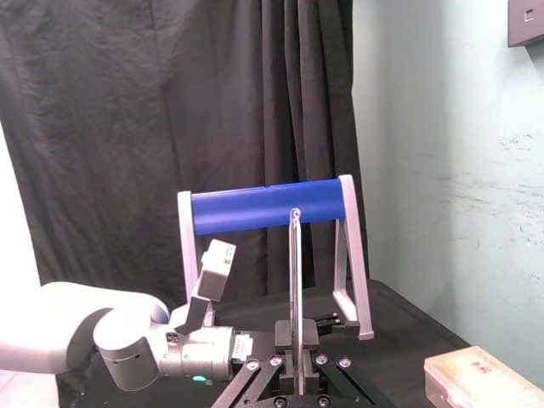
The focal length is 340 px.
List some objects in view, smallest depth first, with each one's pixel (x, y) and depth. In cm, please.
1. clear plastic box: [467, 377], 39.4 cm
2. blue cylinder frame: [250, 208], 56.5 cm
3. black curtain: [110, 110], 125.1 cm

